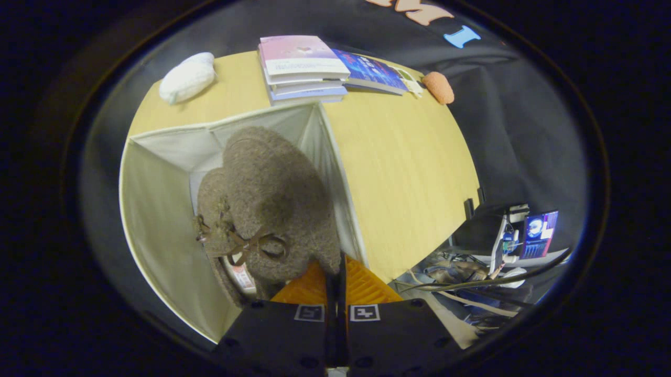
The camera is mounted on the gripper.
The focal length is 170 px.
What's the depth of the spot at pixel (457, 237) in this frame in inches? about 58.3 inches
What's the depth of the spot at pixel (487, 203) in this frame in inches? about 40.5 inches
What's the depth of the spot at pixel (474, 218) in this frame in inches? about 47.3 inches
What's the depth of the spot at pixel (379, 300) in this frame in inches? about 2.8 inches
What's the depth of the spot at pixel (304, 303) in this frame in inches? about 2.8 inches
